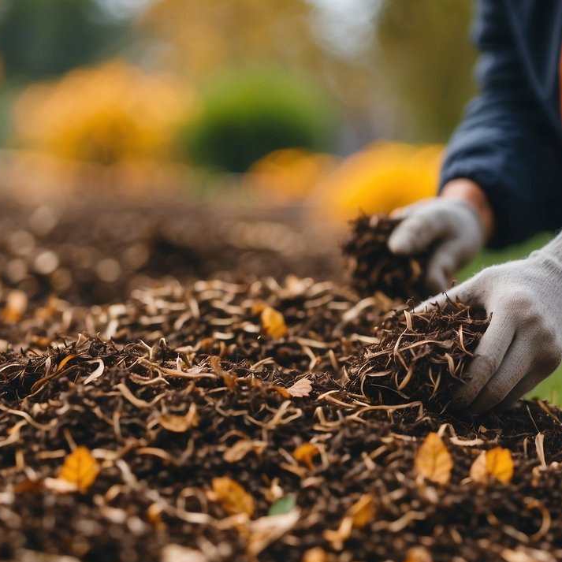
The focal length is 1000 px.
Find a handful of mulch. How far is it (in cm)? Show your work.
Location: (420, 355)
Edge pixels: (360, 391), (484, 318)
Size in the image = sqrt((484 - 360)^2 + (391 - 318)^2) = 144 px
True size ≈ 13.0 cm
Depth = focal length * true size / size in the image = 1000 * 13.0 / 144 = 90.3 cm
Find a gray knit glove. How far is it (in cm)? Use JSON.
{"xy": [531, 315], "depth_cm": 89.2}
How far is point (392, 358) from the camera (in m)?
0.905
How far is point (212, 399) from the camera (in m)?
0.866
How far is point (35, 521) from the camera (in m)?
0.731
